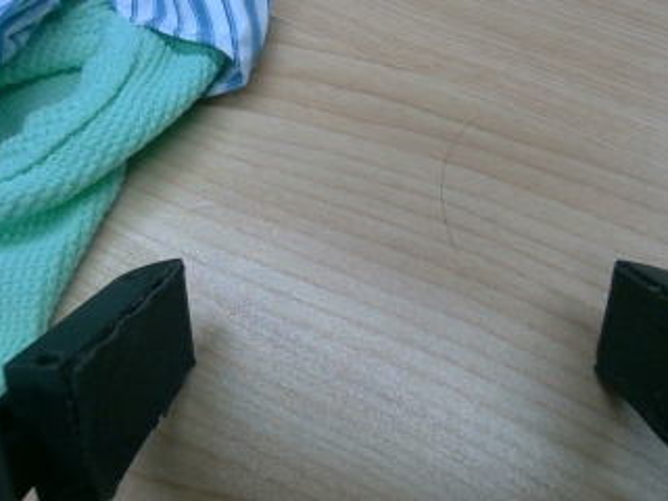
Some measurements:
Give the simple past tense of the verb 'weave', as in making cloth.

Wove

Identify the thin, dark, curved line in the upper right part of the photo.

It looks like a strand of hair.

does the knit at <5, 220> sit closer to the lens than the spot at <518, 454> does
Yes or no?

no

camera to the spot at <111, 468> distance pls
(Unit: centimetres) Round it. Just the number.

7

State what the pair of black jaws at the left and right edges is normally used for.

Gripping and holding objects

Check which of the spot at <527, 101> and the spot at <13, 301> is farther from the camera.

spot at <527, 101>

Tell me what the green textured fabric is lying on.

A light wood-grain surface

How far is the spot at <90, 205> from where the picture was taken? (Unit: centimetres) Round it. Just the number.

11

